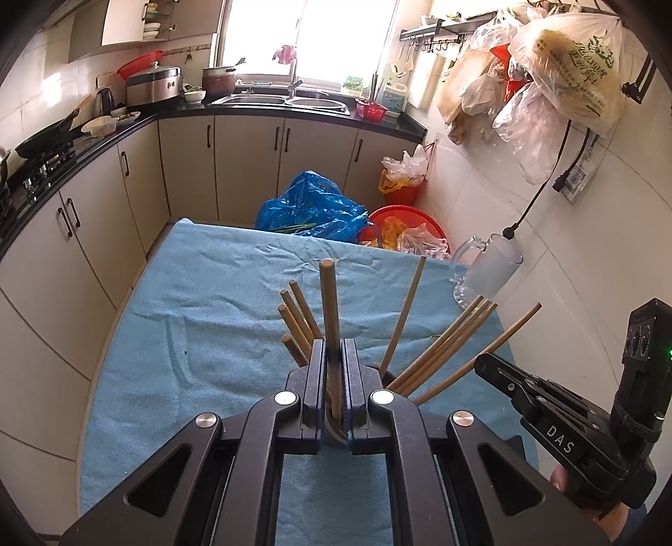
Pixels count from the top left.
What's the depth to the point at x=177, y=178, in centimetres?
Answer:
Maybe 125.2 centimetres.
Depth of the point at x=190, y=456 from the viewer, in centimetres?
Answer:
That's 4.8 centimetres.
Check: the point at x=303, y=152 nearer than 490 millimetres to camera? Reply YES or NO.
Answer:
NO
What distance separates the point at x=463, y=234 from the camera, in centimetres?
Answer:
I'd say 83.6 centimetres.
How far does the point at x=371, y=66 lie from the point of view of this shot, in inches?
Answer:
About 51.0 inches.
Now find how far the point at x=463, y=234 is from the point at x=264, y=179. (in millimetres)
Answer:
The distance is about 1055 millimetres.
